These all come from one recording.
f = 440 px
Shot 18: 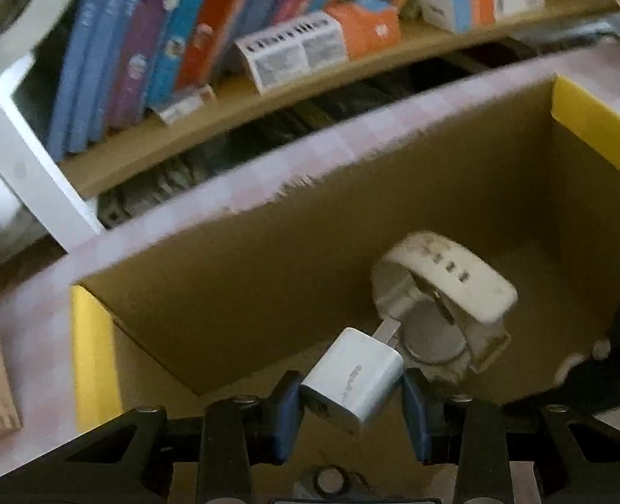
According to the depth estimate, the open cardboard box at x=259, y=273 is 19.2 cm from the camera.
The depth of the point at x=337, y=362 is 14.8 cm.
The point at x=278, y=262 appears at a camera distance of 19.1 cm.
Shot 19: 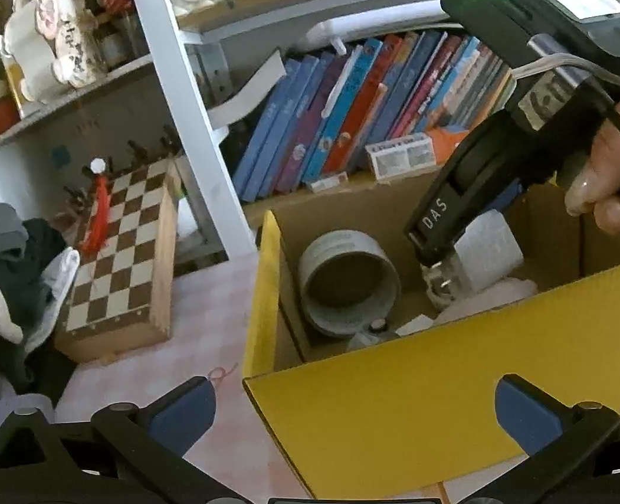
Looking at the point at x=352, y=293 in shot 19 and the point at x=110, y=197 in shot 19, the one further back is the point at x=110, y=197 in shot 19.
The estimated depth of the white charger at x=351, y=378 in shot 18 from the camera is 14.3 cm.
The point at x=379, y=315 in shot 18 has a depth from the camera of 24.5 cm.
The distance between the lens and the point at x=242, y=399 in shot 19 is 34.6 cm.
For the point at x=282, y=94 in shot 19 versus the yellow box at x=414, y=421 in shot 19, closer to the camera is the yellow box at x=414, y=421 in shot 19.
